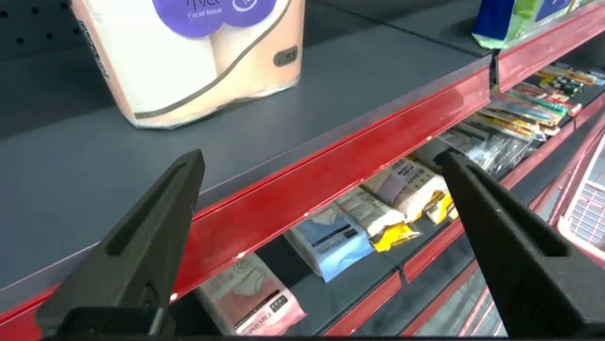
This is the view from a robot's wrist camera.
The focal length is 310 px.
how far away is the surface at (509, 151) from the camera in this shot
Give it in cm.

81.3cm

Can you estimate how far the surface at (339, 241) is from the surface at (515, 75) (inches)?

15.2in

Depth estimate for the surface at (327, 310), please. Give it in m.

0.554m

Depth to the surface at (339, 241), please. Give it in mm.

600mm

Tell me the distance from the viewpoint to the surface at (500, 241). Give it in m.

0.089m

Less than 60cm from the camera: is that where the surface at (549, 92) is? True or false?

False

